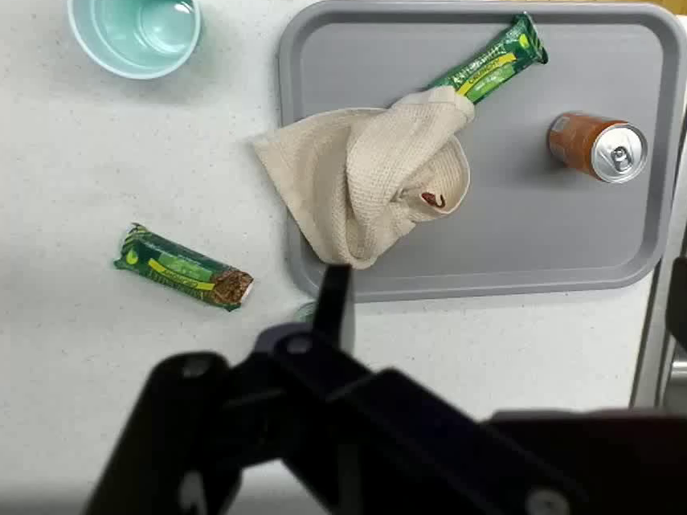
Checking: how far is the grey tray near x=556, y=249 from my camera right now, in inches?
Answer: It's roughly 25.8 inches from the lens.
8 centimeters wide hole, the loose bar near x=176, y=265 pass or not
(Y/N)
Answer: Y
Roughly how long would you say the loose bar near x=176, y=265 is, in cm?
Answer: Maybe 13.0 centimeters.
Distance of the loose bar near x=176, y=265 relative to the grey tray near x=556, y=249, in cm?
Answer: I get 40.3 centimeters.
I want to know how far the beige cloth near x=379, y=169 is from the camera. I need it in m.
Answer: Looks like 0.521 meters.
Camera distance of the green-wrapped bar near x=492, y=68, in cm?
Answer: About 56.8 centimeters.
